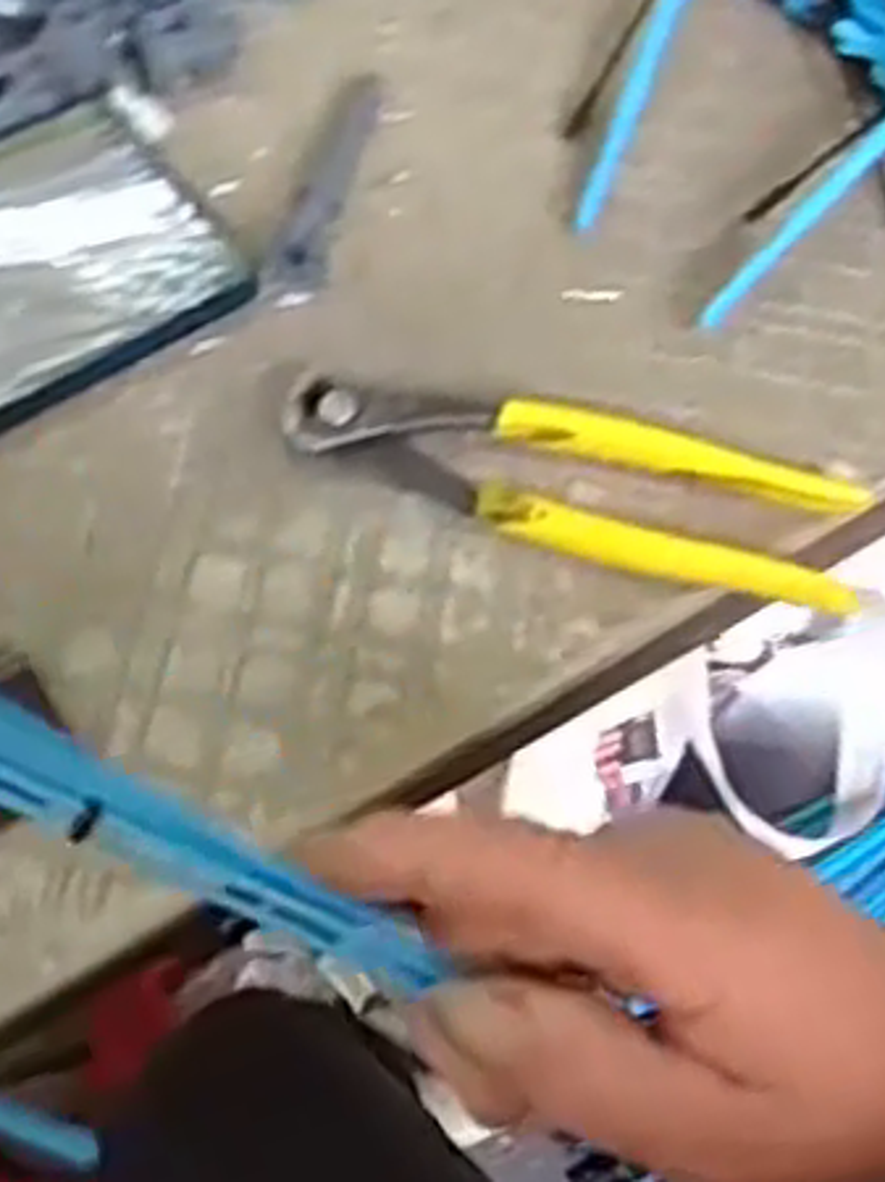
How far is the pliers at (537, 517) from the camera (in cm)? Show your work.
Edges: (284, 431), (853, 587)
True size across the line of sight ≈ 17.2 cm
Size in pixels = √((853 − 284)² + (587 − 431)²) = 590 px
Focal length ≈ 1620 px
Distance = focal length × true size / size in pixels = 1620 × 17.2 / 590 = 47.2 cm
